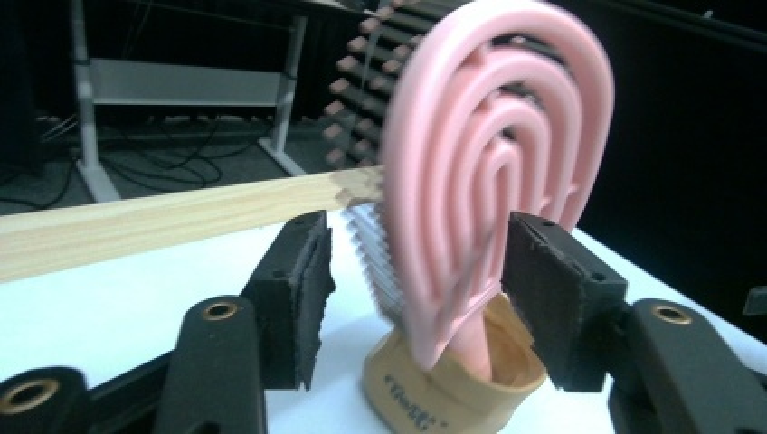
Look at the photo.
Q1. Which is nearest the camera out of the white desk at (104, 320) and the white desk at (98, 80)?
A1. the white desk at (104, 320)

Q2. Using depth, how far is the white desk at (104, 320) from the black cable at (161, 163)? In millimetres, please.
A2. 1539 mm

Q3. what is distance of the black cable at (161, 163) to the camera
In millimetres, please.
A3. 1556 mm

